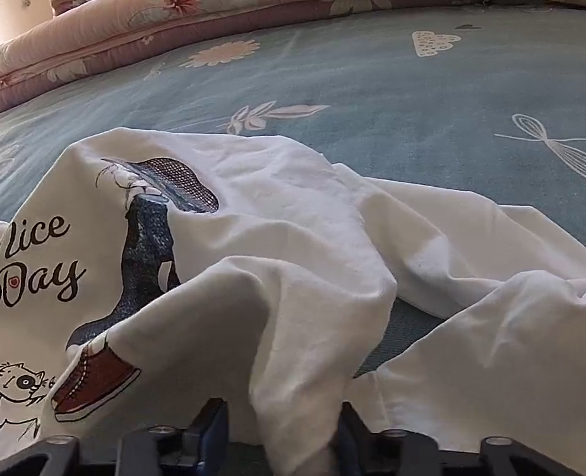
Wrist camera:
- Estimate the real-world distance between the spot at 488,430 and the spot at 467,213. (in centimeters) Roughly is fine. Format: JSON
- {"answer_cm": 10}
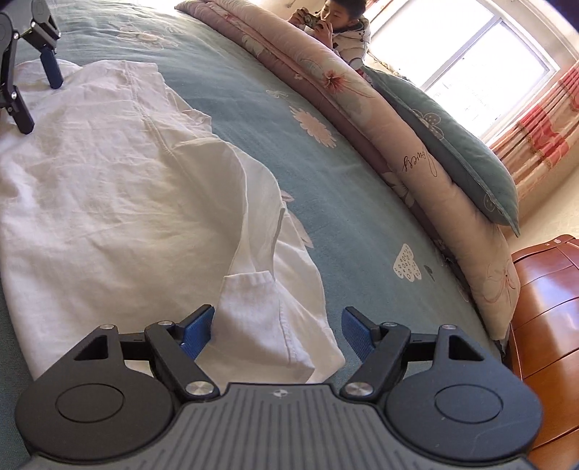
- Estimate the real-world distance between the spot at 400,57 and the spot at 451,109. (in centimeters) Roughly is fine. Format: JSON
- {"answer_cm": 65}
